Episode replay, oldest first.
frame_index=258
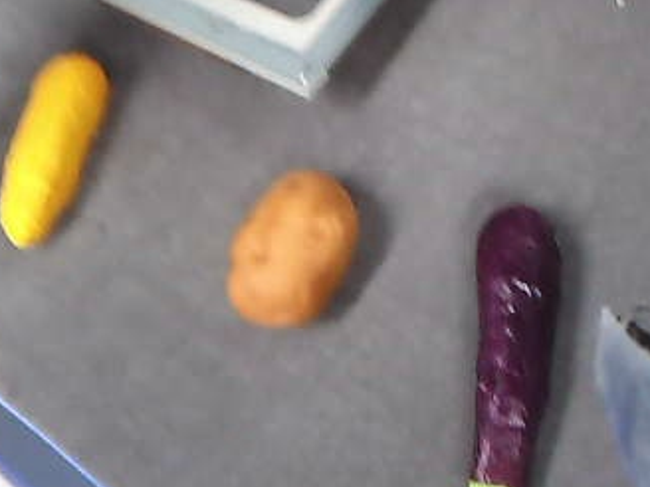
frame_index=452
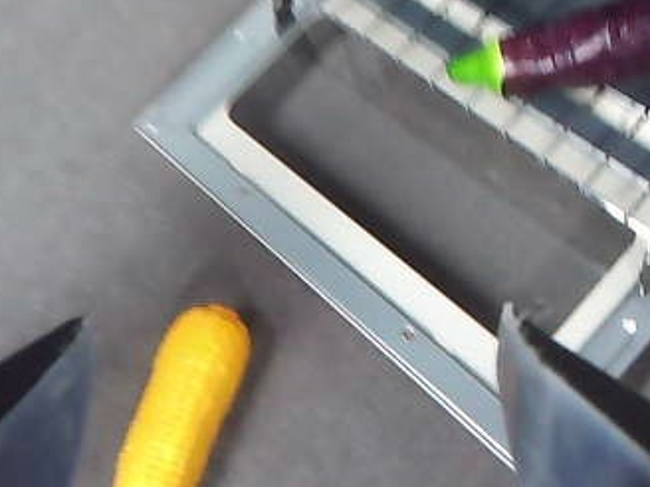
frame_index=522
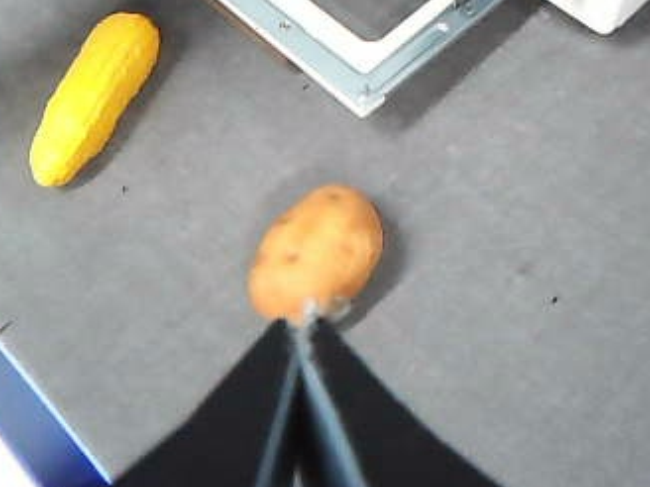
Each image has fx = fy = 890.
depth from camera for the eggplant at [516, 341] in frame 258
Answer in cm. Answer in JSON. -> {"value_cm": 44.6}
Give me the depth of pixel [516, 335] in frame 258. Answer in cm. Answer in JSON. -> {"value_cm": 44.7}
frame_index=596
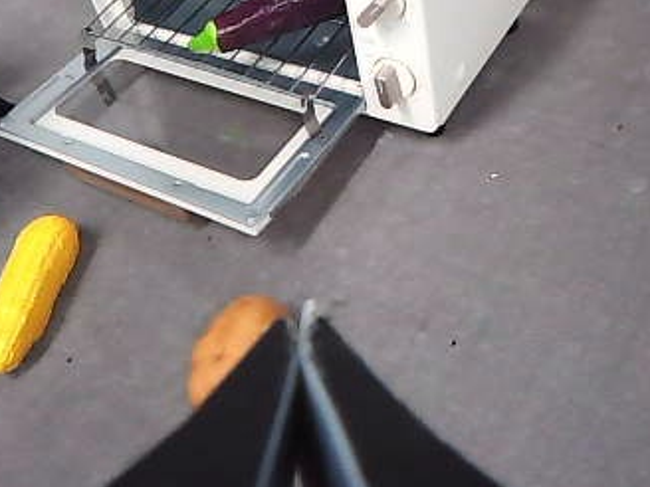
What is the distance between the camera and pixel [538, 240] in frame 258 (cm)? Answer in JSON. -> {"value_cm": 46.5}
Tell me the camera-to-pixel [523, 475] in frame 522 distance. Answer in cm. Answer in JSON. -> {"value_cm": 49.6}
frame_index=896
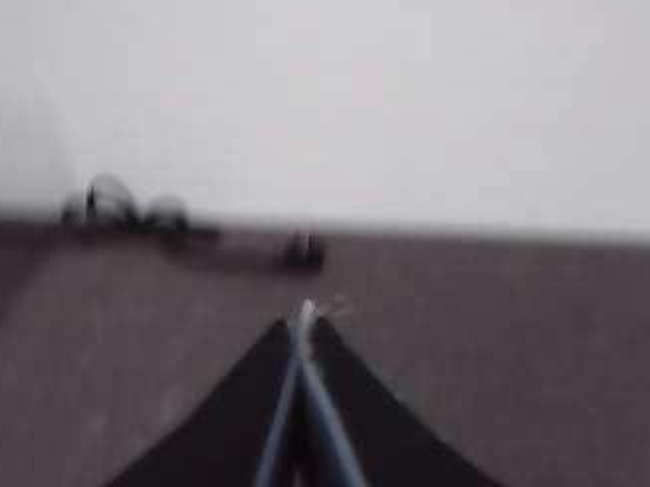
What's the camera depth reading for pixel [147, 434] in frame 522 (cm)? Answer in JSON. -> {"value_cm": 51.8}
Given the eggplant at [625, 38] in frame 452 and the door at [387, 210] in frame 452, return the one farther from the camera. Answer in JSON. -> {"value": "door"}
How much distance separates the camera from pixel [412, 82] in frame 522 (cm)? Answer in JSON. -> {"value_cm": 60.1}
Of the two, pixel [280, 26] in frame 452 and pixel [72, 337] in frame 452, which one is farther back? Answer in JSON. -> {"value": "pixel [280, 26] in frame 452"}
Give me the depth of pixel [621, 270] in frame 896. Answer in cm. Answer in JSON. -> {"value_cm": 82.6}
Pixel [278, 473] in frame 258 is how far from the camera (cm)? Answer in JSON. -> {"value_cm": 49.0}
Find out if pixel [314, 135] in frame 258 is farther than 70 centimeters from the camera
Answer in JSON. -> {"value": false}
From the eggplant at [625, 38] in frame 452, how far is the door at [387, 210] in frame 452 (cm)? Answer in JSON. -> {"value_cm": 17.1}
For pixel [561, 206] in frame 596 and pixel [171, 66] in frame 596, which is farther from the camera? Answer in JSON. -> {"value": "pixel [171, 66] in frame 596"}
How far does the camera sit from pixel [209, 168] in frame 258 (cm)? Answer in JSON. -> {"value_cm": 57.1}
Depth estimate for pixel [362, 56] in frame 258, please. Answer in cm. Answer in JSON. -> {"value_cm": 57.2}
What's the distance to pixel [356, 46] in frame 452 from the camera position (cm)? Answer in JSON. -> {"value_cm": 54.7}
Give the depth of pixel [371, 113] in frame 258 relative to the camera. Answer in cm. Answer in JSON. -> {"value_cm": 55.5}
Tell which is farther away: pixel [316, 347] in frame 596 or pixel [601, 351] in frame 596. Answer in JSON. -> {"value": "pixel [601, 351] in frame 596"}
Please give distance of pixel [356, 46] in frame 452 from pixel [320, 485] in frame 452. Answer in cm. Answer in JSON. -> {"value_cm": 25.9}
